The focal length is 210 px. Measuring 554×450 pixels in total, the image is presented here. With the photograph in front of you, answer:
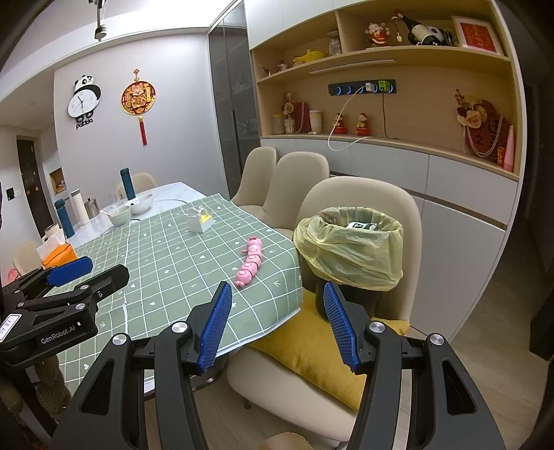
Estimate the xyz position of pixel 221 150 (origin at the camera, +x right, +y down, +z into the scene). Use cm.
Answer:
(-64.8, -94.2, 226.2)

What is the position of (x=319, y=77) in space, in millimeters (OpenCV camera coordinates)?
(292, -1088, 1197)

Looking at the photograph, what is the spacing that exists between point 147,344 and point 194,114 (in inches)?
95.25

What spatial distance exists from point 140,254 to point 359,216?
2.165ft

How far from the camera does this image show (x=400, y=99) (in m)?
0.864

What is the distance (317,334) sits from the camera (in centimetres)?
52.1

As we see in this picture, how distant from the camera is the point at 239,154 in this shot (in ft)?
6.383

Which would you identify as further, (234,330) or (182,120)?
(182,120)

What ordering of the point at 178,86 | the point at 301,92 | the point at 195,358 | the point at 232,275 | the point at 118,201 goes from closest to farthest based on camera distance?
1. the point at 195,358
2. the point at 232,275
3. the point at 118,201
4. the point at 301,92
5. the point at 178,86

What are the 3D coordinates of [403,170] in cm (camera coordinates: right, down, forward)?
(55.0, -27.3, 79.3)

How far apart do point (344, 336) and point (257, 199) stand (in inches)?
62.09

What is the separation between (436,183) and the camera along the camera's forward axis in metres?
0.684

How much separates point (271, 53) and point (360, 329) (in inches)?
74.10

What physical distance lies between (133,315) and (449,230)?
1.092 m

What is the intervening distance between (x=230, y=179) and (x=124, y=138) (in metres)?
1.283

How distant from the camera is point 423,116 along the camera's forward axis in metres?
0.805

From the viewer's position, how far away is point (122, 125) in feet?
4.907

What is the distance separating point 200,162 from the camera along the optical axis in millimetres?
2175

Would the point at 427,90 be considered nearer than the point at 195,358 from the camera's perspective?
No

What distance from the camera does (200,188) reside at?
7.506ft

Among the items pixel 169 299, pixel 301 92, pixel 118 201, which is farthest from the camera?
pixel 301 92

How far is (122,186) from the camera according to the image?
1.141 m

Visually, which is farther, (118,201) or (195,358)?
(118,201)
